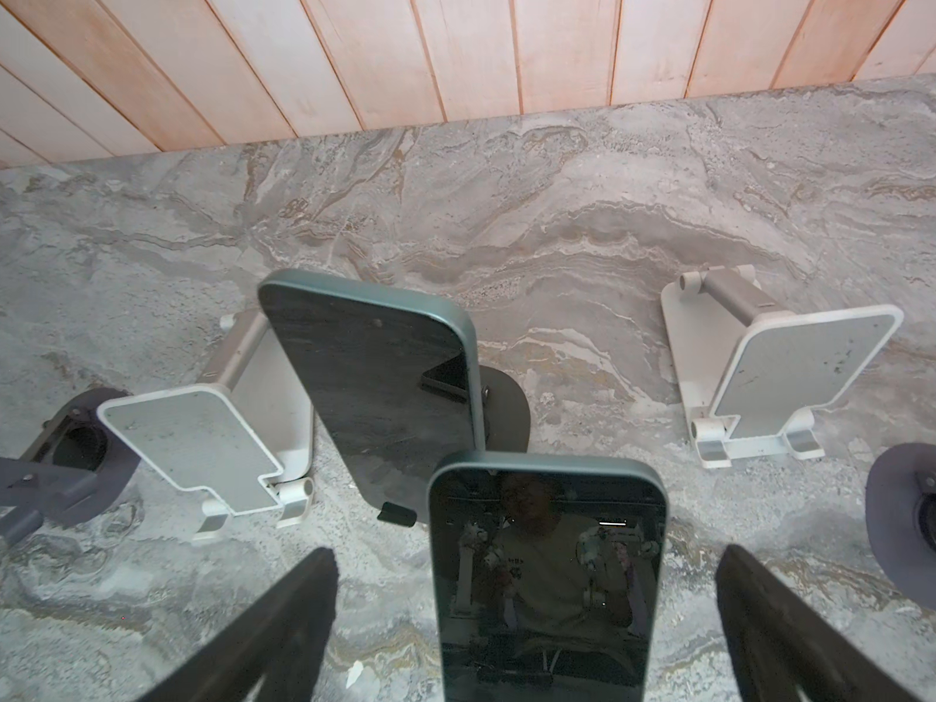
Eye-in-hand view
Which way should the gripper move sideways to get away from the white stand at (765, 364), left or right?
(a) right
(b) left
(b)
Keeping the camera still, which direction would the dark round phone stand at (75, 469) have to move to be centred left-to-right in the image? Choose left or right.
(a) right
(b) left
(a)
